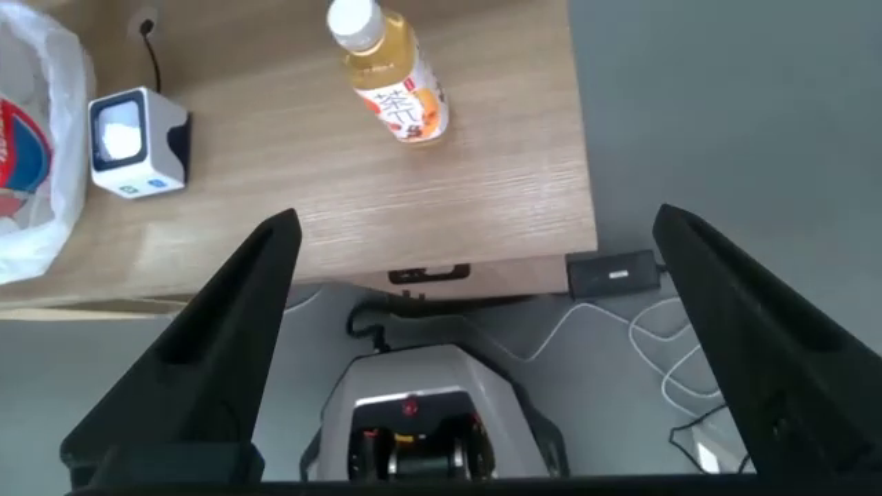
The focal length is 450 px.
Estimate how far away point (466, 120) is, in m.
0.470
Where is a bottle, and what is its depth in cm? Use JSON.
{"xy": [393, 80], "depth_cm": 37.4}
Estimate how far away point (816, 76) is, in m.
1.068
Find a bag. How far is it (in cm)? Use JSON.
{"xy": [47, 76], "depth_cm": 55.1}
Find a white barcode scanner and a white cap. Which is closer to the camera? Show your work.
White barcode scanner: pixel (139, 124), depth ≈ 51.7 cm
White cap: pixel (350, 25), depth ≈ 33.4 cm
Compare the depths: 33.4 < 51.7
Closer to the camera: white cap
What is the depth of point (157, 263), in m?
0.531
